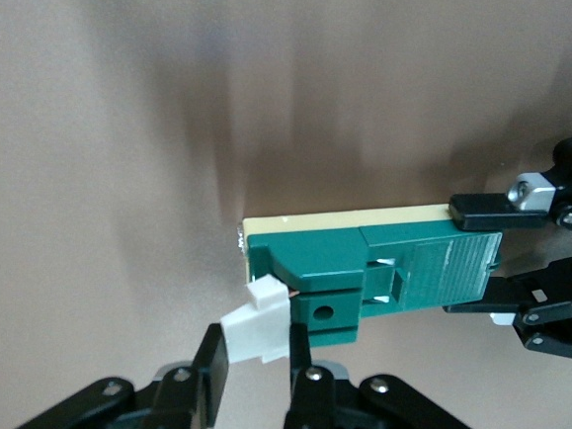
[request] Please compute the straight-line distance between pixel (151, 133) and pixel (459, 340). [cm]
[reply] 21.9 centimeters
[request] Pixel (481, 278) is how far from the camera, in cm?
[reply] 18.5 centimeters
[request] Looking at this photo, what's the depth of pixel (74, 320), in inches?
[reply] 7.6 inches
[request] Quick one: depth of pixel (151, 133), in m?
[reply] 0.154 meters
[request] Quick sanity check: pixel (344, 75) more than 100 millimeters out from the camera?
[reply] yes
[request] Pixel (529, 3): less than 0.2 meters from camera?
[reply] yes
